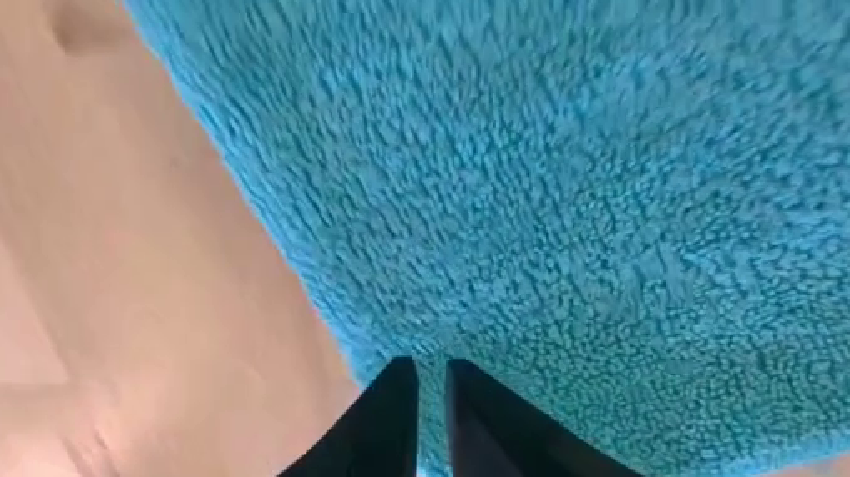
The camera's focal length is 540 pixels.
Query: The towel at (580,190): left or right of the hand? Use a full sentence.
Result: With respect to the fingers, the towel at (580,190) is located on the right.
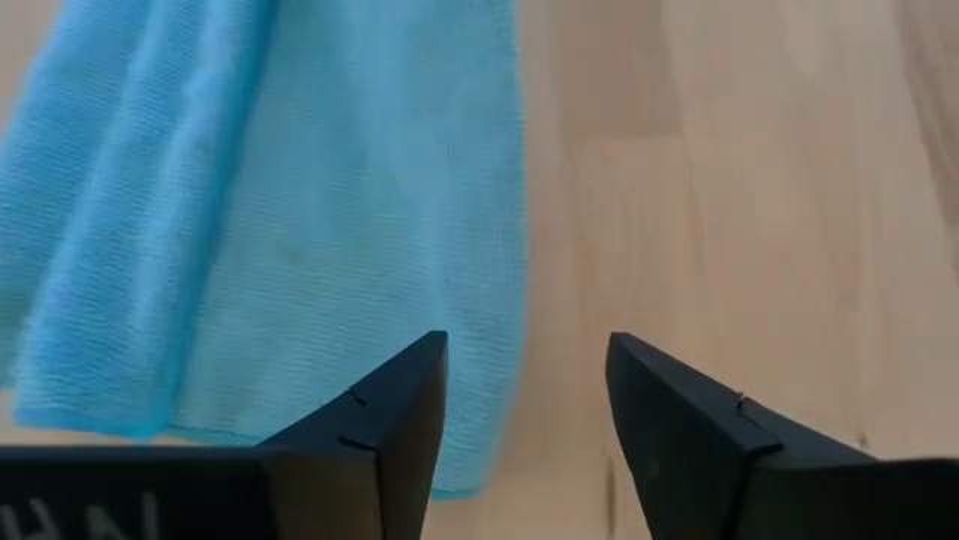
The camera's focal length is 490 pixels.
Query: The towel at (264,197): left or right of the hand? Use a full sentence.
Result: With respect to the fingers, the towel at (264,197) is located on the left.
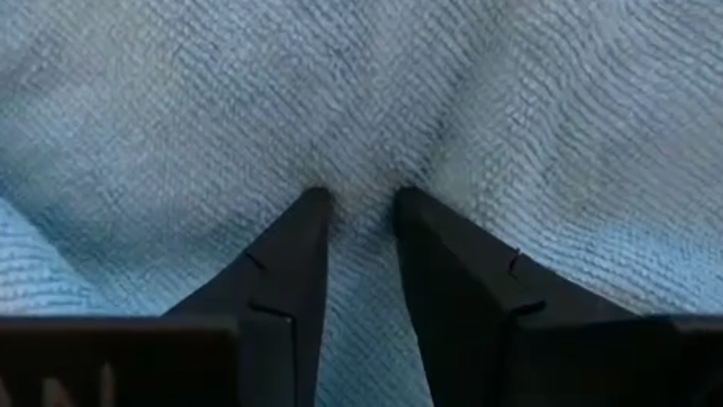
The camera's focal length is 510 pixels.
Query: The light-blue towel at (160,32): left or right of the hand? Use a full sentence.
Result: With respect to the fingers, the light-blue towel at (160,32) is located on the left.
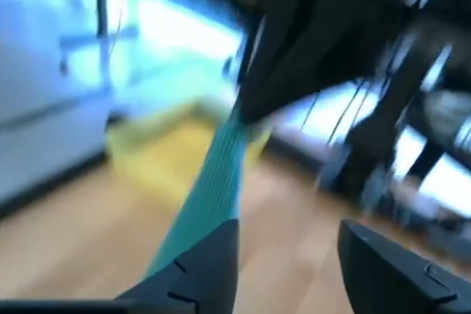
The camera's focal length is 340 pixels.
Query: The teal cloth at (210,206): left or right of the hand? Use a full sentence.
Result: With respect to the fingers, the teal cloth at (210,206) is located on the left.
